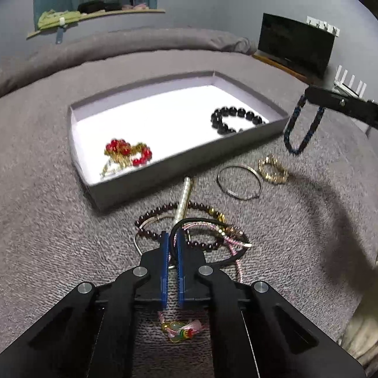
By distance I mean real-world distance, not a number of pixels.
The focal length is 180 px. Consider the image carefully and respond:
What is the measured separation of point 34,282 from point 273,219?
0.724 ft

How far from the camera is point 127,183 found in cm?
13.9

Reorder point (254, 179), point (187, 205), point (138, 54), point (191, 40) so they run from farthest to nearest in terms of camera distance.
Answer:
1. point (191, 40)
2. point (138, 54)
3. point (254, 179)
4. point (187, 205)

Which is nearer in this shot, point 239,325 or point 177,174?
point 239,325

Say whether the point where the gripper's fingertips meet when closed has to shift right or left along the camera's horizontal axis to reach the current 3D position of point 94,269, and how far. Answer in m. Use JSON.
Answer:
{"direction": "left", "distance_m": 0.059}

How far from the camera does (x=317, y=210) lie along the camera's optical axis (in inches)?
6.53

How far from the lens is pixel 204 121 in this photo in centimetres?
24.4

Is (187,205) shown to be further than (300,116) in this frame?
No

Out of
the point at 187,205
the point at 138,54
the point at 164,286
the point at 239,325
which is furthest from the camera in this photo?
the point at 138,54

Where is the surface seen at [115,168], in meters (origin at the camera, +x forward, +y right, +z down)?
(0.173, -0.076, -0.022)

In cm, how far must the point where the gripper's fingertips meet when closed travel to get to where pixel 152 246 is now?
1.9

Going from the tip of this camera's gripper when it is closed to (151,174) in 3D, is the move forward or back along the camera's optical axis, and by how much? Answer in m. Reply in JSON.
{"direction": "forward", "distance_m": 0.019}

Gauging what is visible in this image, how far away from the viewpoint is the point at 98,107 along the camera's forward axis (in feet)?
0.777

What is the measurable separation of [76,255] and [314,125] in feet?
0.821

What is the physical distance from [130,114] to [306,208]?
265mm

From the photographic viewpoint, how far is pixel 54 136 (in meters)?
0.203

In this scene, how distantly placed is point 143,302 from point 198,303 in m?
0.024

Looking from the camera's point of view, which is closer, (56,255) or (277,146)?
(56,255)

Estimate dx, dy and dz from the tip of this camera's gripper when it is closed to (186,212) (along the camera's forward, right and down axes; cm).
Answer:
(2.6, 1.0, -1.7)

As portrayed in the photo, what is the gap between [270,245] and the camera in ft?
0.450

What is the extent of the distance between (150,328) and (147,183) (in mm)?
118

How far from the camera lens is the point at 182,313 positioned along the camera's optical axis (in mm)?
99

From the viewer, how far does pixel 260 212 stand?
15.8 cm

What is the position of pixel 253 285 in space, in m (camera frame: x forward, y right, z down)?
(0.069, 0.030, 0.043)

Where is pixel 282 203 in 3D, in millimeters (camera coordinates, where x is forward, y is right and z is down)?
(165, 96, 14)

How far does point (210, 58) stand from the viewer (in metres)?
0.561

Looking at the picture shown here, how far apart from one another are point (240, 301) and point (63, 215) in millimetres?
159
